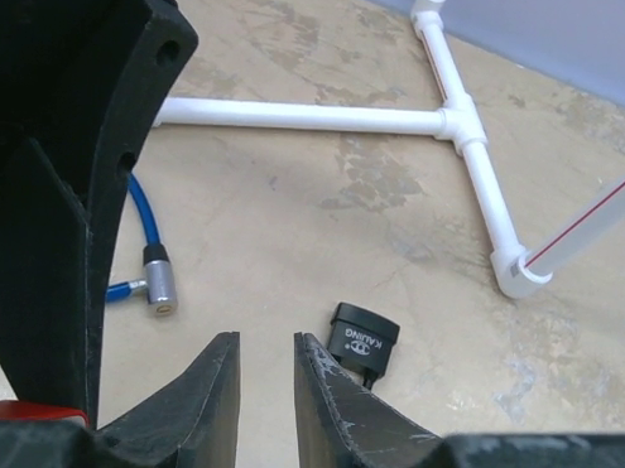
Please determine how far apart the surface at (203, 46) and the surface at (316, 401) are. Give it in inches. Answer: 23.4 inches
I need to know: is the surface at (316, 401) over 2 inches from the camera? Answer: yep
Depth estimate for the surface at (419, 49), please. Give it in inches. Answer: 27.8 inches
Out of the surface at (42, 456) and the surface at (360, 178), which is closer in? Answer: the surface at (42, 456)
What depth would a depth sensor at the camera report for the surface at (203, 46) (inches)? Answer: 24.5 inches
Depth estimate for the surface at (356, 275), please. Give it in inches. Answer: 20.3 inches
